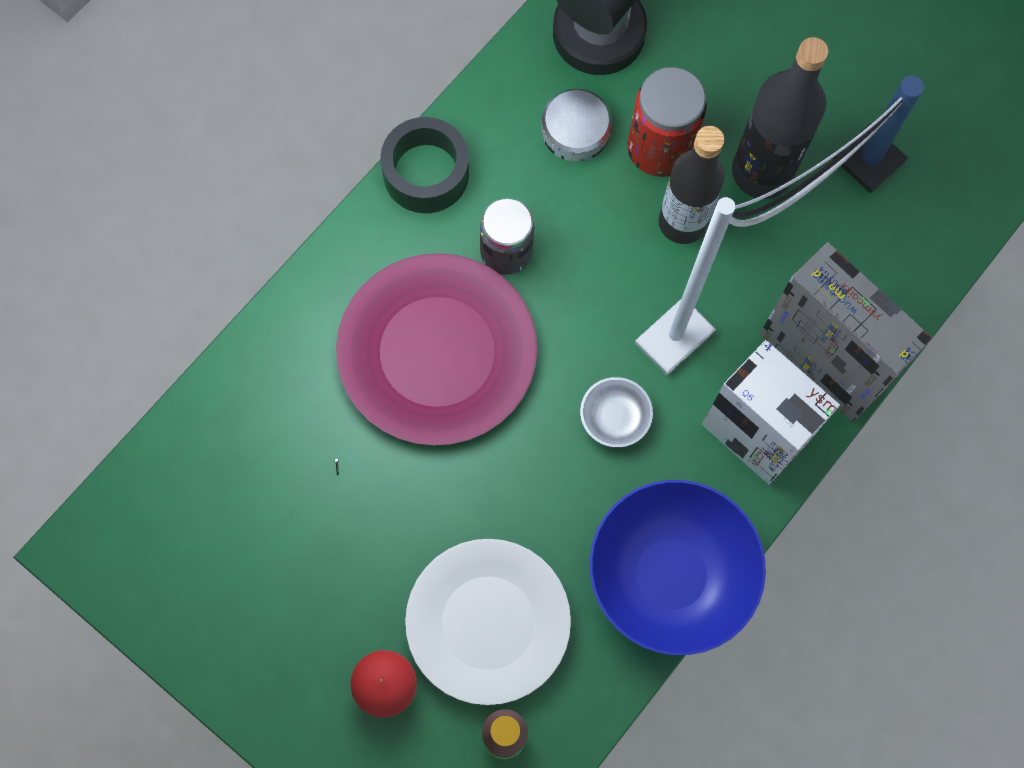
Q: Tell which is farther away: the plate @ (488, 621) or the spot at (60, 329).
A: I'd go with the spot at (60, 329).
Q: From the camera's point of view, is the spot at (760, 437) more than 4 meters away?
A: No.
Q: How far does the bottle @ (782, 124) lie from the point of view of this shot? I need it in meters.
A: Somewhere near 1.65 meters.
